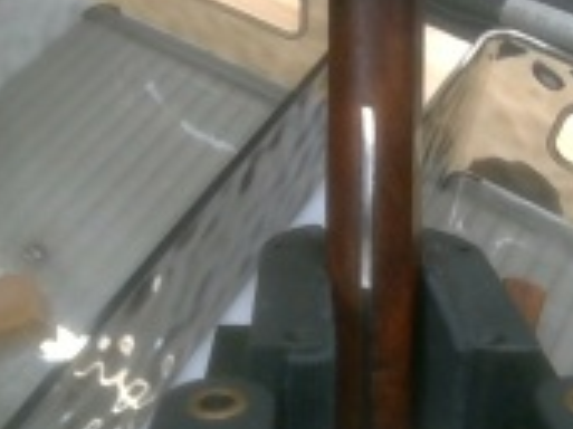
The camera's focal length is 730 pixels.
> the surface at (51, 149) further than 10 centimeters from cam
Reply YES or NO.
YES.
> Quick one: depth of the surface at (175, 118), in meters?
0.322 meters.
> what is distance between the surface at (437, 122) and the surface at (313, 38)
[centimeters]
7.5 centimeters or so.
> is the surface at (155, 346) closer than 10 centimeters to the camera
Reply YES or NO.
NO.
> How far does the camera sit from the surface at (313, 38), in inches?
The depth is 11.9 inches.
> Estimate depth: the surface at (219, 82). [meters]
0.336 meters from the camera.
